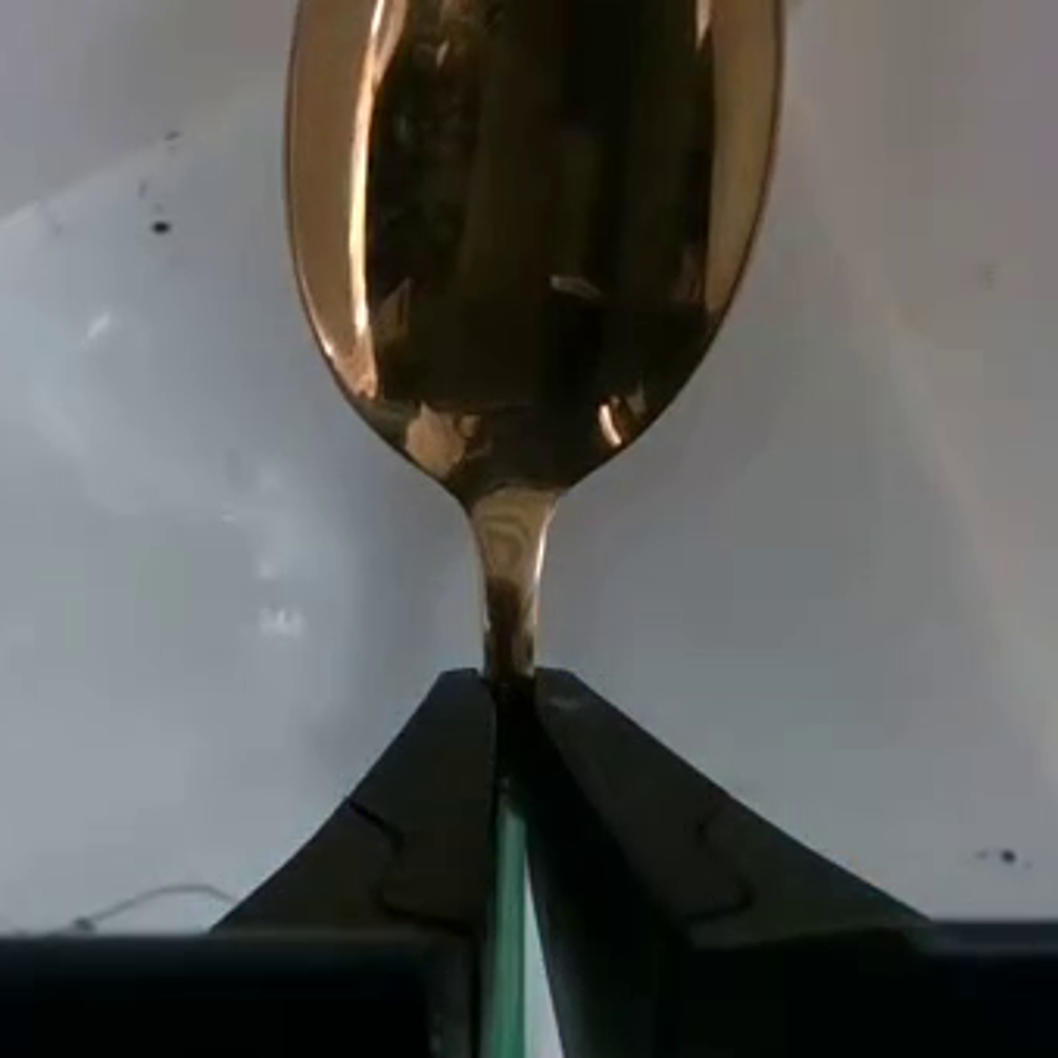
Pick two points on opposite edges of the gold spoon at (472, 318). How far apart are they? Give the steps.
Real size ≈ 4.1 cm
Edge pixels: (310, 318), (722, 318)
Apparent size = 722 - 310 = 412 px
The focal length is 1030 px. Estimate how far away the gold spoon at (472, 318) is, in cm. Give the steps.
Depth = focal length · real size / apparent size = 1030 · 4.1 / 412 = 10.2 cm
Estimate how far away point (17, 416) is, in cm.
12.0
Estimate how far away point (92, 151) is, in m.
0.118
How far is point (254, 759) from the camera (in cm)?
12.5
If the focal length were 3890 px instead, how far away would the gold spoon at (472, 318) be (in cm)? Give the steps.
Depth = focal length · real size / apparent size = 3890 · 4.1 / 412 = 38.7 cm
